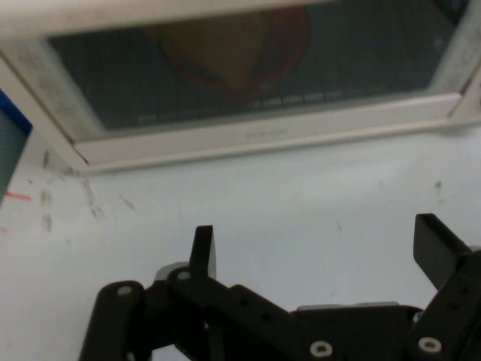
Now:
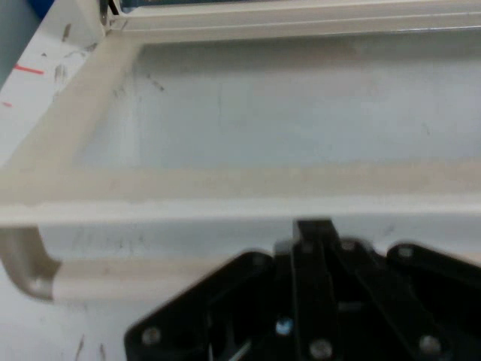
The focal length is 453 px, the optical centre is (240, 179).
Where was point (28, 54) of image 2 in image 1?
[15, 182]
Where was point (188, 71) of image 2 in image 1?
[151, 187]
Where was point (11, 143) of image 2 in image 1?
[11, 264]
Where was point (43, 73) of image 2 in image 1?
[30, 198]
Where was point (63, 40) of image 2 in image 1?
[44, 166]
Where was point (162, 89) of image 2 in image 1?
[132, 206]
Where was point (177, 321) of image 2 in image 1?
on the gripper
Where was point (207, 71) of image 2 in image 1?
[167, 186]
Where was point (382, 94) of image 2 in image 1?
[304, 196]
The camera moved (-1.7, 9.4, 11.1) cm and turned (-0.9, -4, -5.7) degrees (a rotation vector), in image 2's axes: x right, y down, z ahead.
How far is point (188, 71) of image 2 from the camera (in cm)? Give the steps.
Same point in image 1: (151, 187)
Lens distortion: small
Corrected for the turn = (151, 187) rotated by (0.9, 4, 5.7) degrees = (183, 173)
Shift in y = 173 - 71 = 102 px
Pixels from centre = 173 - 179 = -6 px
Depth = (focal length · move down - pixels from centre · move ahead) / shift = (453 · 9.4 - (-6) · 11.1) / 102 = (4258.2 - (-66.6)) / 102 = 4324.8 / 102 = 42.4 cm
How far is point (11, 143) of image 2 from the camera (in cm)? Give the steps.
Same point in image 1: (11, 264)
Lens distortion: small
Corrected for the turn = (11, 264) rotated by (0.9, 4, 5.7) degrees = (43, 233)
Shift in y = 233 - 143 = 90 px
Pixels from centre = 233 - 179 = 54 px
Depth = (focal length · move down - pixels from centre · move ahead) / shift = (453 · 9.4 - 54 · 11.1) / 90 = (4258.2 - 599.4) / 90 = 3658.8 / 90 = 40.7 cm
